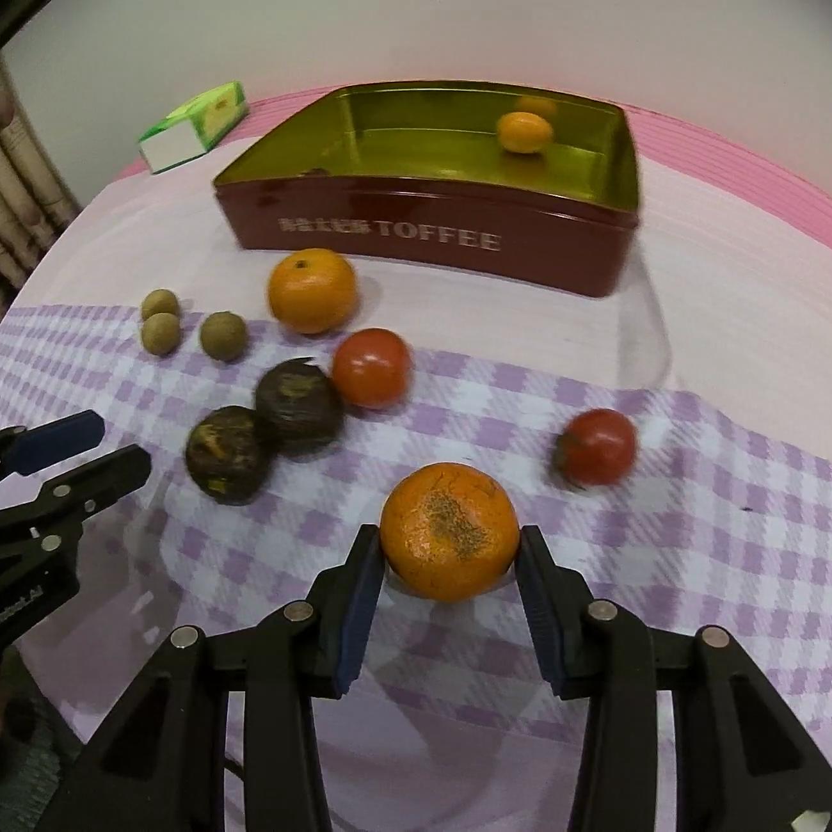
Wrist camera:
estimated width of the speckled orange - 3.9 cm.
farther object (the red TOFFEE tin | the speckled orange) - The red TOFFEE tin.
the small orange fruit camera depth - 21.3 cm.
